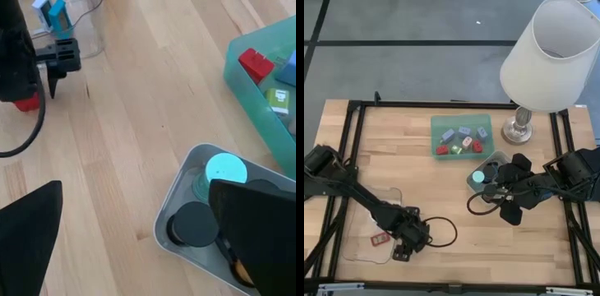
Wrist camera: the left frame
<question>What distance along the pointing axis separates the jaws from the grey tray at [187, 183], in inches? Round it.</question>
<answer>10 inches from the fingertips.</answer>
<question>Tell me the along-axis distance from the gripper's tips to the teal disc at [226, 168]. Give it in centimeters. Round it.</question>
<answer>I'd say 17 centimeters.</answer>
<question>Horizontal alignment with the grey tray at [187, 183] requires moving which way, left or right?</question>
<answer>Right.</answer>
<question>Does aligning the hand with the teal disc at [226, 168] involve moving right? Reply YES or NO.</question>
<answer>YES</answer>
